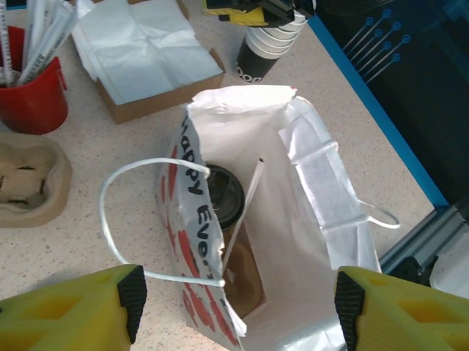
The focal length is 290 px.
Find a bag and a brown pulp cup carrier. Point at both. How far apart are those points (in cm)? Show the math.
Bag: at (305, 221), depth ~ 30.3 cm
Brown pulp cup carrier: at (34, 164), depth ~ 36.6 cm
Difference across the image ~ 34.0 cm
Depth difference = 36.6 - 30.3 = 6.3 cm
Total distance = sqrt(difference across the image**2 + depth difference**2) = sqrt(34.0**2 + 6.3**2) = 34.6 cm
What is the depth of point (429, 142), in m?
0.669
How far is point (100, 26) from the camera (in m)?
0.474
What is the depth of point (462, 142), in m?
0.612
